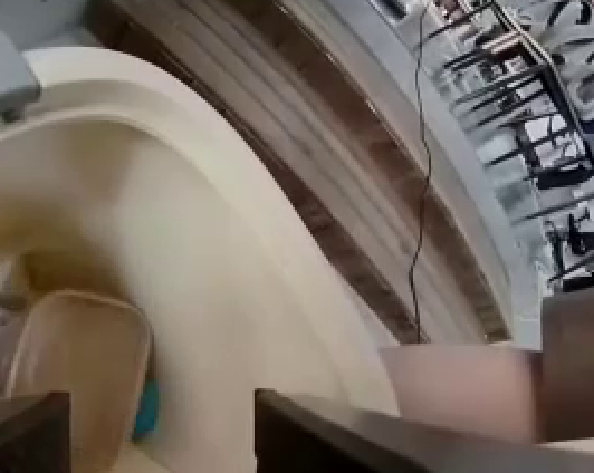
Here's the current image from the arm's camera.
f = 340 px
The z-distance from the camera to the surface at 333,14 is 989 mm.
Measured from the camera, the closer of the surface at 235,126 and the surface at 378,251 is the surface at 235,126.
The depth of the surface at 425,92 exceeds that of the surface at 208,52 by 525 mm.
Measured point to point, the surface at 208,52 and the surface at 235,126 are 173 mm apart.
The real-world distance between the surface at 333,14 and the surface at 394,197 is approximately 585 mm.
